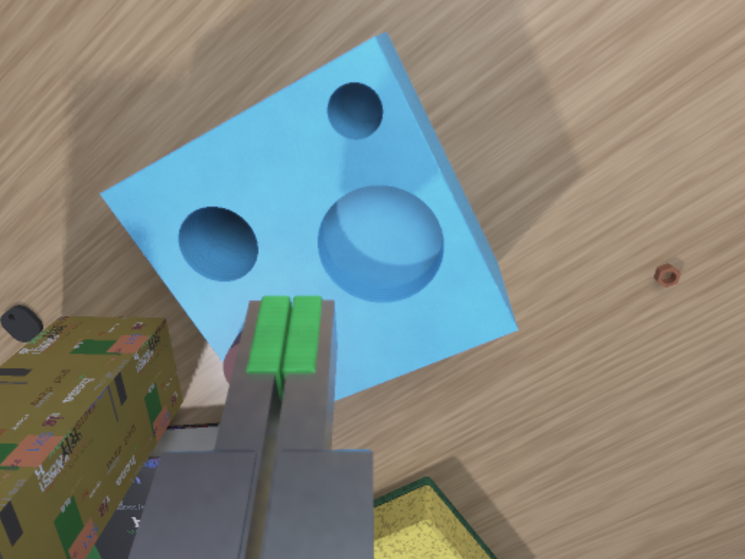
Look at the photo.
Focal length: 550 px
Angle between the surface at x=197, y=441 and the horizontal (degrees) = 90
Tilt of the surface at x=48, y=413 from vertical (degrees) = 0
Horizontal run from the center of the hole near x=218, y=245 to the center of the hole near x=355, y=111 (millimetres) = 73
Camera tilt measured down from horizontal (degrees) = 64
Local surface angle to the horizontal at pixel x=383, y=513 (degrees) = 89
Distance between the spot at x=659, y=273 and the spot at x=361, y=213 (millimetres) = 152
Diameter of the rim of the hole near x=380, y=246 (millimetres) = 47
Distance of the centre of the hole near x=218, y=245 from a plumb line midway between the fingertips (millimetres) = 40
